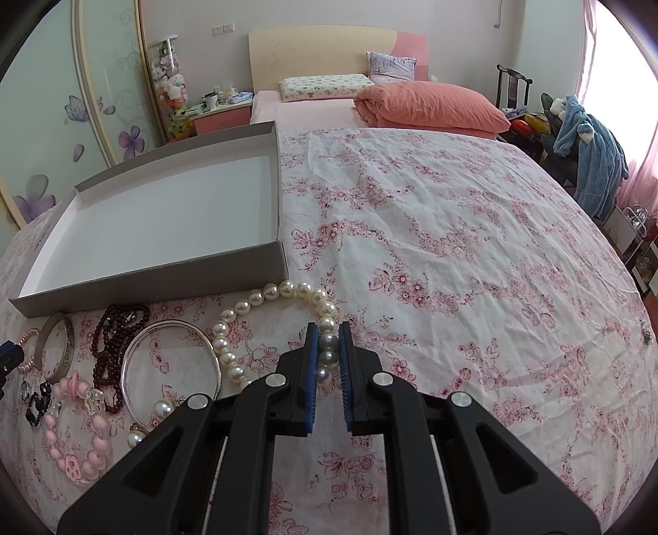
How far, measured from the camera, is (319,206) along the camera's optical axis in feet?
0.642

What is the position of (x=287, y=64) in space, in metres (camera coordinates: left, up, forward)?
(0.317, 1.549, 1.468)

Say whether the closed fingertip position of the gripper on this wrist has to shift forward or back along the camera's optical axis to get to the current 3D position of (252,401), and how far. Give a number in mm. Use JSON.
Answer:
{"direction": "back", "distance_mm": 66}

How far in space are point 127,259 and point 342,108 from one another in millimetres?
1425

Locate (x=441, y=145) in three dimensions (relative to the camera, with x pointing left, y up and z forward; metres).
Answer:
(-0.151, 0.164, 0.289)

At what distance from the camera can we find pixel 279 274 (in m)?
0.139

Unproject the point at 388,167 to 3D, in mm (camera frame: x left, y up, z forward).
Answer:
(-60, 101, 238)

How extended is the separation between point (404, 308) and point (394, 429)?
90 mm

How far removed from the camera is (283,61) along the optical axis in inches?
56.55

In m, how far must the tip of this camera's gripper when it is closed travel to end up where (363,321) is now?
0.019

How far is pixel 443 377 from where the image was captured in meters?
0.111

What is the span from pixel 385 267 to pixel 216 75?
2.198 metres

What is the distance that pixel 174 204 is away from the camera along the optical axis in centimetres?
20.5

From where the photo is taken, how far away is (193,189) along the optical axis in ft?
0.719

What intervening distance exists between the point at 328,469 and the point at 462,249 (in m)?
0.162

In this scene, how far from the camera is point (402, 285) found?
147 millimetres

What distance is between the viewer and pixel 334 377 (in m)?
0.114

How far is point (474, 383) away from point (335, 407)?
0.239 feet

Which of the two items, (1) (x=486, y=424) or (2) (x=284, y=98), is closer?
(1) (x=486, y=424)

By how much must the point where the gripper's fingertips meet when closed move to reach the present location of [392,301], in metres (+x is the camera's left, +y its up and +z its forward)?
(-0.035, 0.017, 0.011)

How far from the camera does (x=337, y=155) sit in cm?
25.4

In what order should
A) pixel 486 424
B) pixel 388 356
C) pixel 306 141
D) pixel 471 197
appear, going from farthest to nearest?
1. pixel 306 141
2. pixel 471 197
3. pixel 388 356
4. pixel 486 424

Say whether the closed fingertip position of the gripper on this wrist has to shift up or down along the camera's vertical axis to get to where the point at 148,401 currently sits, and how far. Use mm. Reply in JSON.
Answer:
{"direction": "down", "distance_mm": 37}

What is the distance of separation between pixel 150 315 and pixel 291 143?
9.64 inches

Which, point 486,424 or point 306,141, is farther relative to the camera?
point 306,141

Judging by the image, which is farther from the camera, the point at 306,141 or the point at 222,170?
the point at 306,141

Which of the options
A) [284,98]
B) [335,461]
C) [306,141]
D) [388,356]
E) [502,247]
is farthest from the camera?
[284,98]
